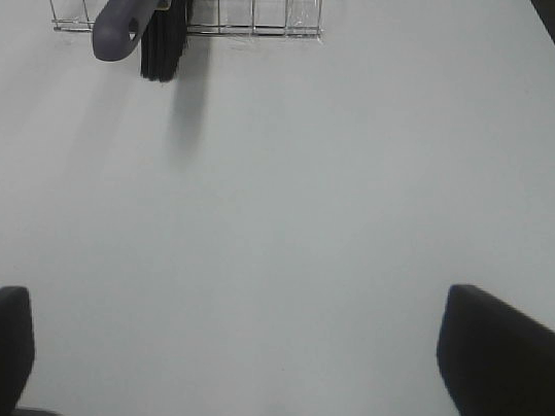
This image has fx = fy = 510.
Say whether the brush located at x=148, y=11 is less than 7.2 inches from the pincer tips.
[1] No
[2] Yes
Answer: 1
